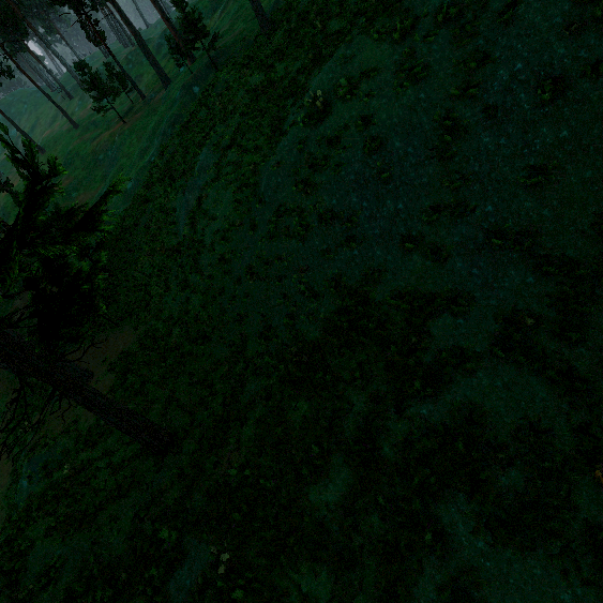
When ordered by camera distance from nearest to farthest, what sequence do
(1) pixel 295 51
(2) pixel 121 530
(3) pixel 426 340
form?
1. (3) pixel 426 340
2. (2) pixel 121 530
3. (1) pixel 295 51

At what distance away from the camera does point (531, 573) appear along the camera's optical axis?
5.89 metres

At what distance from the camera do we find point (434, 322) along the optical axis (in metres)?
9.50

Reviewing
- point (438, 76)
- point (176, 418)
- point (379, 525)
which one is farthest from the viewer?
point (176, 418)

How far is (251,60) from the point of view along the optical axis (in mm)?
28080

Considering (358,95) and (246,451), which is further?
(358,95)

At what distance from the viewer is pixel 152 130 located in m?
37.3

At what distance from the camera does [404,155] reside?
10512 millimetres

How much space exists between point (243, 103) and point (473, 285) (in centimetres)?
1967

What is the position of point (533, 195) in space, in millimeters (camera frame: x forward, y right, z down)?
(8314, 5716, -2615)

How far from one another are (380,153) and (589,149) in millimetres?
5353

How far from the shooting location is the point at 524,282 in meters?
8.47

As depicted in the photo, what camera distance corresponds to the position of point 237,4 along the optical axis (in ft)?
138

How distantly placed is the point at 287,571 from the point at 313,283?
27.2 feet

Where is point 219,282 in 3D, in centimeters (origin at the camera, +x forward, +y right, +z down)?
(1803, -433, -103)

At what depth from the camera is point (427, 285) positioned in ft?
32.5

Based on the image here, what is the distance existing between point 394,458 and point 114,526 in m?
10.4

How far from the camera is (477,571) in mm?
6207

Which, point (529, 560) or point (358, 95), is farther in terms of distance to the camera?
point (358, 95)

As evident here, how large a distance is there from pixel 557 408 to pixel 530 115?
6.93 m

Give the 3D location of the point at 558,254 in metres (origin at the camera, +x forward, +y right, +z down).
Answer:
(8.11, 6.15, -1.13)

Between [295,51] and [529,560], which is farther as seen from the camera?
[295,51]

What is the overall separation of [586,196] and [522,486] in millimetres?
6467
